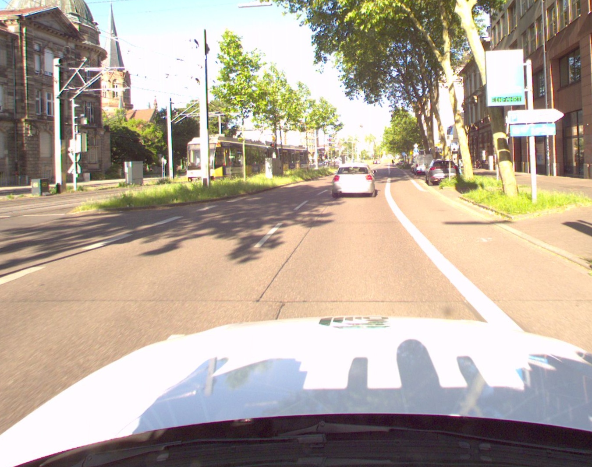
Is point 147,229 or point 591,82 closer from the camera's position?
point 147,229

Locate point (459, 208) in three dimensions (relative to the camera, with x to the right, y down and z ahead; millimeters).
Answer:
(5157, -749, 12881)

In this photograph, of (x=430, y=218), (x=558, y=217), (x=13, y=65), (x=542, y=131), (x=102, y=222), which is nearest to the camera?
(x=558, y=217)

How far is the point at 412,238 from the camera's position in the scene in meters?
8.10

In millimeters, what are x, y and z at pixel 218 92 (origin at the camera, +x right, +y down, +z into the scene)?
(-4104, -7587, 22841)

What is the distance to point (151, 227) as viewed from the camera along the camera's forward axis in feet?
34.6

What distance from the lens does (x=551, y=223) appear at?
28.7ft

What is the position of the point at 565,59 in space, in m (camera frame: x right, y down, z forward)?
(16.95, -10.56, 23.39)

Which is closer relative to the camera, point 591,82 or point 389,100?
point 591,82

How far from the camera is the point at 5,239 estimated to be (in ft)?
31.3

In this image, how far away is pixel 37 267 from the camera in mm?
6999

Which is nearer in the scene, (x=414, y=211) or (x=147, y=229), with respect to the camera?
(x=147, y=229)

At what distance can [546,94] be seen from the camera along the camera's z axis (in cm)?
2486

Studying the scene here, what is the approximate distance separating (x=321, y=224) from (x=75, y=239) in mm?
5118

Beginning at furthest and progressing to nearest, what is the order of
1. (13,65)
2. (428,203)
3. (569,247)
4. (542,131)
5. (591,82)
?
(13,65) → (542,131) → (591,82) → (428,203) → (569,247)

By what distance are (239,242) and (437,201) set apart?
9.02 metres

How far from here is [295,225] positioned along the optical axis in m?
10.2

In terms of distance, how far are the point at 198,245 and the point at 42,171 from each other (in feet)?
160

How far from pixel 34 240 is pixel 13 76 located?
4587 centimetres

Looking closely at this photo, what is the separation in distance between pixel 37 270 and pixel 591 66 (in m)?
23.6

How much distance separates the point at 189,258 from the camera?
7.16 metres

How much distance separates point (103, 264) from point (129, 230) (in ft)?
11.0

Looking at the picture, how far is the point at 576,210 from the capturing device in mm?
10064
